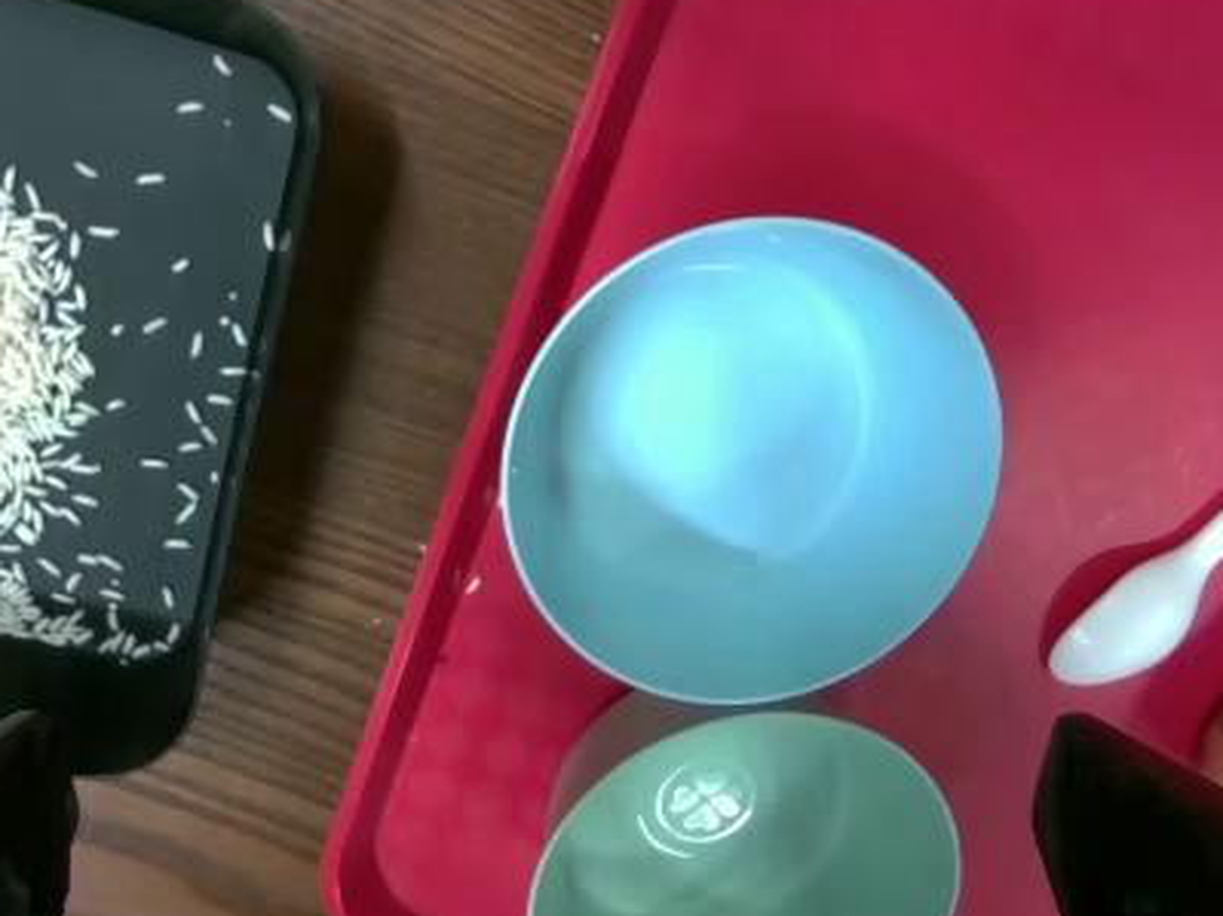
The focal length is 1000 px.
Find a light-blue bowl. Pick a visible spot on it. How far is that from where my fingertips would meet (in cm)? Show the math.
Where the fingertips would meet: at (553, 766), depth ≈ 9.5 cm
Light-blue bowl: at (755, 436), depth ≈ 27.7 cm
Ahead = object depth - fingertip depth = 27.7 - 9.5 = 18.2 cm
Right of the fingertips ≈ 5.4 cm
Down from the fingertips ≈ -2.8 cm
Total distance = √(ahead² + right² + down²) = √(18.2² + 5.4² + (-2.8)²) = 19.2 cm
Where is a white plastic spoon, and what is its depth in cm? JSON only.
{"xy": [1129, 626], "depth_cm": 30.2}
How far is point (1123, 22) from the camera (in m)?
0.26
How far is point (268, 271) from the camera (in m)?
0.25
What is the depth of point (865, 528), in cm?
27.2
